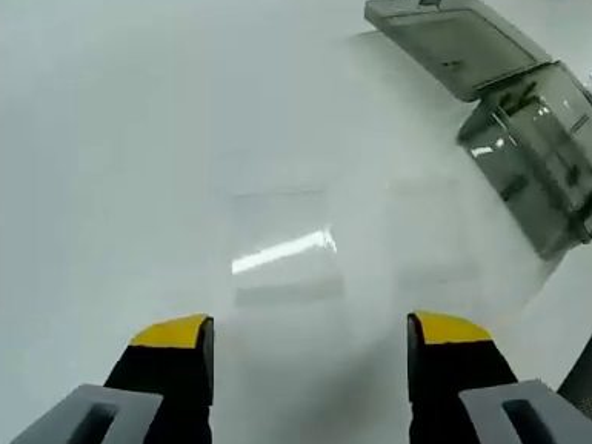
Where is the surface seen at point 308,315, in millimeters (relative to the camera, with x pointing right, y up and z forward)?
(6, -45, 149)

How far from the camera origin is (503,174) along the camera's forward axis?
174 mm

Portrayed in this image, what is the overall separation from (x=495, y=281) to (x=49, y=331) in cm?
24.8

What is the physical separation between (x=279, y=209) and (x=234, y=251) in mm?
32

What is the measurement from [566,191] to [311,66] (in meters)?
0.230

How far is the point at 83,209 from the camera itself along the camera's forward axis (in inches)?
6.02

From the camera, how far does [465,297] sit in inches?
6.26

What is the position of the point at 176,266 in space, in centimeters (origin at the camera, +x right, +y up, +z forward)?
(-5.8, -2.3, 15.0)

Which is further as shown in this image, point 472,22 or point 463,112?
point 472,22

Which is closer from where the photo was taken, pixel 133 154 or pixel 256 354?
pixel 256 354

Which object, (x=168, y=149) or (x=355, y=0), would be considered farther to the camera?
(x=355, y=0)

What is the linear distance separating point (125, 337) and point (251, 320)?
0.206ft

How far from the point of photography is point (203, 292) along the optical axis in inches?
5.80

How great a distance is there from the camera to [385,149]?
7.41 inches

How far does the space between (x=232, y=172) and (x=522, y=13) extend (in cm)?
48.8

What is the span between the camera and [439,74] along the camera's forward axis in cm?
18.1

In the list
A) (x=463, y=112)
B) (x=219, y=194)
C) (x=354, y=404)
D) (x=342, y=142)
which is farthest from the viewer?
(x=463, y=112)

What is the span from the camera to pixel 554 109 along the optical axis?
8.86 inches

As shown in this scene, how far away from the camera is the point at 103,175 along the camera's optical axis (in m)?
0.161

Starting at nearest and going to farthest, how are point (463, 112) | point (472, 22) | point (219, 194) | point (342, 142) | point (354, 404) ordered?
point (354, 404)
point (219, 194)
point (342, 142)
point (463, 112)
point (472, 22)

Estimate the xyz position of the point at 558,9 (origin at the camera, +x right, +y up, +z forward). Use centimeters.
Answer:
(53.9, 40.5, 38.2)

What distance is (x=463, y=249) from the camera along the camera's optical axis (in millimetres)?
169

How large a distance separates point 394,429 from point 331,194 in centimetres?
13.0
